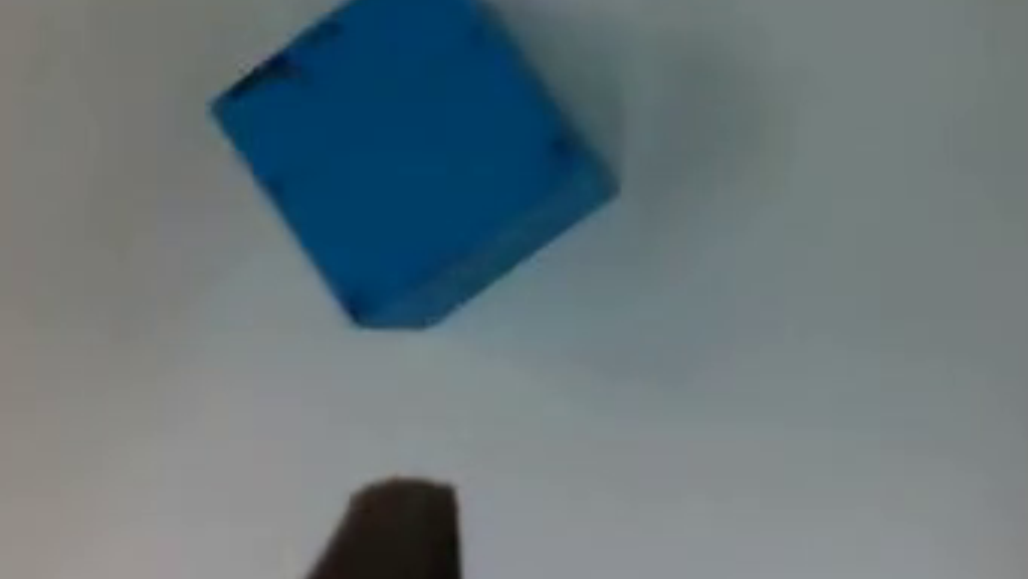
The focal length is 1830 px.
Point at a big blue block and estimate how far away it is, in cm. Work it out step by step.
Location: (405, 137)
Edge pixels: (293, 231), (526, 65)
Size in the image = √((526 − 293)² + (231 − 65)²) = 286 px
Physical size ≈ 5.0 cm
Distance = focal length × physical size / size in the image = 1830 × 5.0 / 286 = 32.0 cm
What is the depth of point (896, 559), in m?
0.340
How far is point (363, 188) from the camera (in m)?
0.319
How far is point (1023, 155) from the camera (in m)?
0.347
